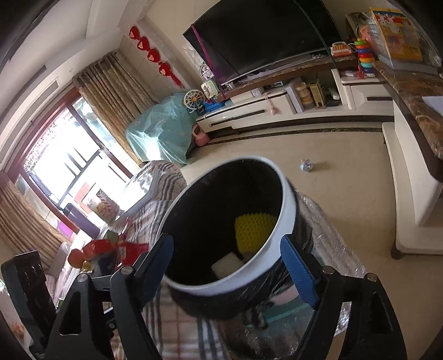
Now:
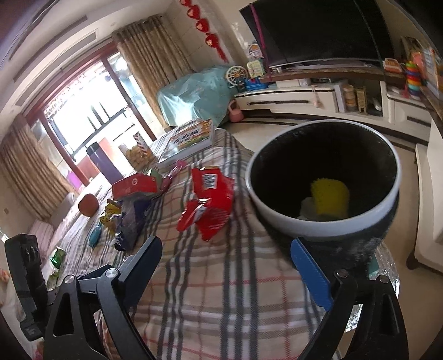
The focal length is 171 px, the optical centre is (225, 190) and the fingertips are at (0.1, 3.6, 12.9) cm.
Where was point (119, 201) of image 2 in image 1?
[89, 260]
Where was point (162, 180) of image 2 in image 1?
[118, 238]
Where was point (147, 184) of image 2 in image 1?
[103, 247]
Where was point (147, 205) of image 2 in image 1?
[109, 261]
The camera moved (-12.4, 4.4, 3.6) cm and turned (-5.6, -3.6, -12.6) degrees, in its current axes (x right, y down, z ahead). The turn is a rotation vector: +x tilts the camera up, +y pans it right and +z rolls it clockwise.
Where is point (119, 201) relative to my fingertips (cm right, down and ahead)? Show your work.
Match in image 1: (89, 260)
Lens distortion: too large to triangulate
Estimated depth ≈ 27.4 cm
Right of the camera ≈ -19.8 cm
Down from the camera ≈ 2.0 cm
Offset = (right, down, depth) - fingertips = (-19.8, 2.0, 27.4) - (0.1, 3.6, 12.9) = (-19.9, -1.6, 14.5) cm
If I closed now, would that point be between the fingertips? no
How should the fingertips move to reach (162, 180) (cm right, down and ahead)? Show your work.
Match in image 1: (118, 238)
Lens distortion: too large to triangulate
Estimated depth ≈ 33.3 cm
Right of the camera ≈ -12.8 cm
Down from the camera ≈ -1.9 cm
Offset = (right, down, depth) - fingertips = (-12.8, -1.9, 33.3) - (0.1, 3.6, 12.9) = (-12.9, -5.5, 20.4) cm
If I closed now, would that point be between the fingertips? no
